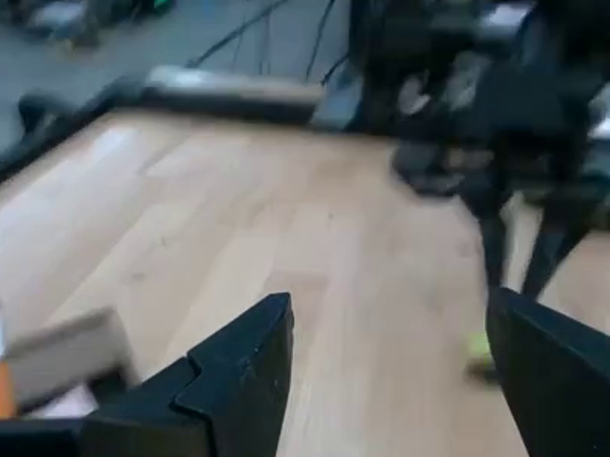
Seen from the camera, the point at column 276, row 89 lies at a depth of 74.2 cm.
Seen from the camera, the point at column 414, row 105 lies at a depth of 63.7 cm.
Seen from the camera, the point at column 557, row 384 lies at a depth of 7.5 cm.
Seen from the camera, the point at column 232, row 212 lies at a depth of 48.5 cm.
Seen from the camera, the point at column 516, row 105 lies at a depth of 24.8 cm.
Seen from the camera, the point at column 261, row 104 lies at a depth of 68.8 cm.
